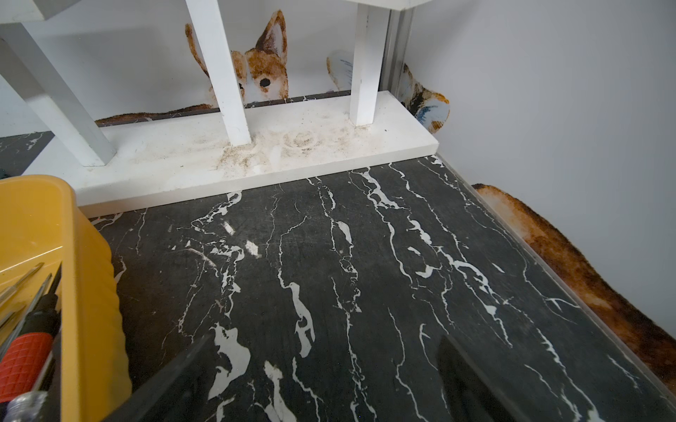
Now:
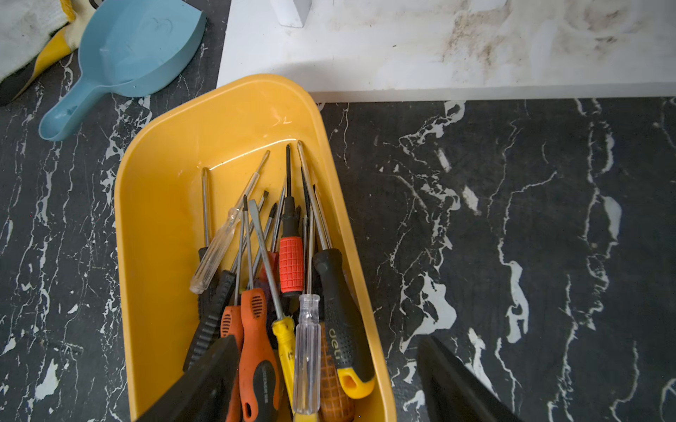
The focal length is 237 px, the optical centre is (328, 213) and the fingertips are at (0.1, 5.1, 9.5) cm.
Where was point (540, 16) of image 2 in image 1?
[272, 144]
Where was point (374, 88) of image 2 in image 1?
[163, 190]
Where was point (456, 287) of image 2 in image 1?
[247, 325]
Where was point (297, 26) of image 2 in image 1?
[99, 165]
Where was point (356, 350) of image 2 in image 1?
out of view
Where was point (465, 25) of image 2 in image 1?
[230, 151]
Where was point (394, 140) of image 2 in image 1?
[187, 224]
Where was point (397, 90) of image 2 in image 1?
[182, 188]
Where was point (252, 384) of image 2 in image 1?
out of view
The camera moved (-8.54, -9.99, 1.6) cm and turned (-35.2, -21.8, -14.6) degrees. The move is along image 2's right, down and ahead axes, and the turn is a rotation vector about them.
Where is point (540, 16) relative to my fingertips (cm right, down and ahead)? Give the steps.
In image 1: (272, 144)
Lens distortion: small
Without the rotation = (272, 144) rotated by (35.2, 21.8, 14.6) degrees = (417, -91)
Shift in x = 417 − 540 = -123 px
Pixels from centre = 417 − 328 = 89 px
Depth = (focal length × move right − pixels from centre × move ahead) ÷ shift = (237 × (-8.54) − 89 × 1.6) ÷ (-123) = (-2023.98 − 142.4) ÷ (-123) = -2166.38 ÷ (-123) = 17.6 cm
Right of the camera ≈ 15.8 cm
Down from the camera ≈ -13.7 cm
From the fingertips = (right, down, depth) − fingertips = (15.8, -13.7, 17.6) − (0.1, 5.1, 9.5) = (15.7, -18.8, 8.1) cm
Between the fingers? no
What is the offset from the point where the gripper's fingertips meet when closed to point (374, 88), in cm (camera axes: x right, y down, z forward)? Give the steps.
In image 1: (163, 190)
Lens distortion: small
Without the rotation = (163, 190) rotated by (35.2, 21.8, 14.6) degrees = (275, -9)
Shift in x = 275 − 374 = -99 px
Pixels from centre = 275 − 328 = -53 px
Depth = (focal length × move right − pixels from centre × move ahead) ÷ shift = (237 × (-8.54) − (-53) × 1.6) ÷ (-99) = (-2023.98 − (-84.8)) ÷ (-99) = -1939.18 ÷ (-99) = 19.6 cm
Right of the camera ≈ 3.8 cm
Down from the camera ≈ -9.7 cm
From the fingertips = (right, down, depth) − fingertips = (3.8, -9.7, 19.6) − (0.1, 5.1, 9.5) = (3.7, -14.8, 10.1) cm
Between the fingers? no
